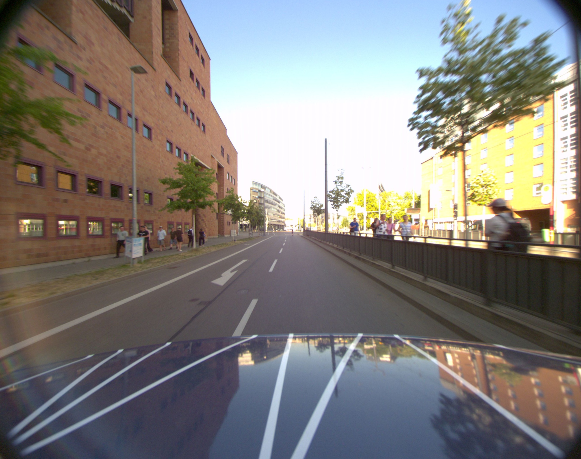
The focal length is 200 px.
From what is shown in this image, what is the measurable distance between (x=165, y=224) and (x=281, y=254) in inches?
363

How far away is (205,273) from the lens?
8.25 metres

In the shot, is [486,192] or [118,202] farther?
[486,192]

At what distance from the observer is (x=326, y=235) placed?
660 inches

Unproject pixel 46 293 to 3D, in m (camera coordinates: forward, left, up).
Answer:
(5.61, 6.73, -1.68)

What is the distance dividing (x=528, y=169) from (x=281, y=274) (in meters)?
43.6

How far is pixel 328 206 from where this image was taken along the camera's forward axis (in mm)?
18847

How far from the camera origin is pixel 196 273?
842 cm

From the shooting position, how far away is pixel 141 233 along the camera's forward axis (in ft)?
37.7

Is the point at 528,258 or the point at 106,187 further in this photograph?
the point at 106,187

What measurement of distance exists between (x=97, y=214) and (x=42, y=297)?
6.26 meters

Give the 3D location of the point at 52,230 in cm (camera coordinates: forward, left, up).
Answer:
(827, 967, 4)

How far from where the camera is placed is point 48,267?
809 centimetres

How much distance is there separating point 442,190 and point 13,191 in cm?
6129

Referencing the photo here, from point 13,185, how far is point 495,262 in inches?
529

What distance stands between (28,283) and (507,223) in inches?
471

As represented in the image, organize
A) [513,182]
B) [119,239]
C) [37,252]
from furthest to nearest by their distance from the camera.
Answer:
[513,182] > [119,239] > [37,252]

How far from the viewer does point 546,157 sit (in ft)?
92.2

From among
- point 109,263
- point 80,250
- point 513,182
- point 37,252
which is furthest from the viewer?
point 513,182

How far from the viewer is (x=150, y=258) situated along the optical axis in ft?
38.3

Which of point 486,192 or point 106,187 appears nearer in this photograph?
point 106,187

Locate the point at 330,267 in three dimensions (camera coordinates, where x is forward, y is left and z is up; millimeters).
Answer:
(8436, -1605, -1473)

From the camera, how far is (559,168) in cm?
2693
